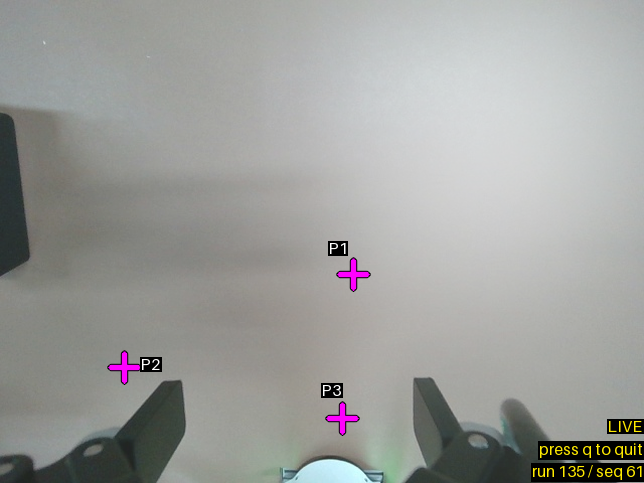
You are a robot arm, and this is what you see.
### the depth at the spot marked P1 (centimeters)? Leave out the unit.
59.7

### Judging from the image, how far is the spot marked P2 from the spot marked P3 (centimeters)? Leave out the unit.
38.6

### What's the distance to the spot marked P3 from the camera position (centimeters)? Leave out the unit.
67.4

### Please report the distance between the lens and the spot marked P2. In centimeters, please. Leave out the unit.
66.4

